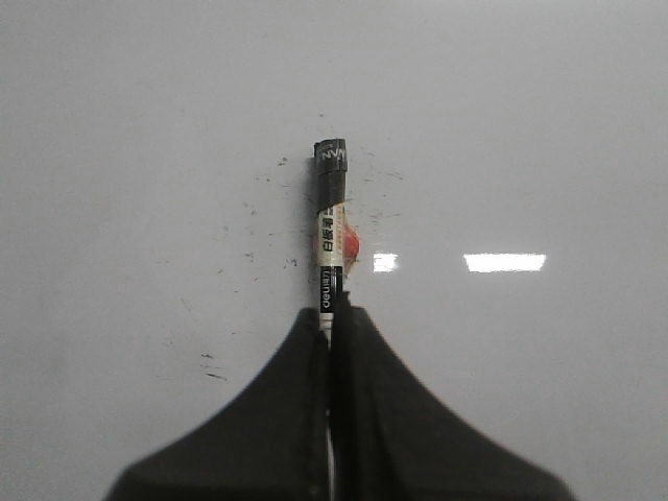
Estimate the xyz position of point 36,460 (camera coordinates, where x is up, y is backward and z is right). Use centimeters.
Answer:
(-14.8, -32.7, -19.0)

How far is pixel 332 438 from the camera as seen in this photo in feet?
0.332

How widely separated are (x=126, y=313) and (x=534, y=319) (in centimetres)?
26.3

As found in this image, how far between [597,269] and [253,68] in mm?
267

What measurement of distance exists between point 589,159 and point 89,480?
38.7 centimetres

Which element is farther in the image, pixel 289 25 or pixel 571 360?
pixel 289 25

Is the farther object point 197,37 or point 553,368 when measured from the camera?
point 197,37

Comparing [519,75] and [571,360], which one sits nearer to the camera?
[571,360]

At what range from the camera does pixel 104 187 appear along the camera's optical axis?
343 mm

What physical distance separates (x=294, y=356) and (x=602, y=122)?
328 mm

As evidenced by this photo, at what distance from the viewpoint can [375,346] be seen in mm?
102

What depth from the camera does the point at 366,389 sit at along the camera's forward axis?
86mm

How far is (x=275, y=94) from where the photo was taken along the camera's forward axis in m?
0.351

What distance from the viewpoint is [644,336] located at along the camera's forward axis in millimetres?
331

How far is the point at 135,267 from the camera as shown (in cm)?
33.5

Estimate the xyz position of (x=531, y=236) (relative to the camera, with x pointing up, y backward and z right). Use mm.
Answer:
(-6, -340, 130)

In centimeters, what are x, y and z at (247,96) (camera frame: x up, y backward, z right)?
(8.9, -35.1, -6.0)

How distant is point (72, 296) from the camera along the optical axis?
0.334 meters

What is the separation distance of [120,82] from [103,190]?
2.97 inches

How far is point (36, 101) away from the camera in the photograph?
352 millimetres

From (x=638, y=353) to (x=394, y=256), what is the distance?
0.166 meters
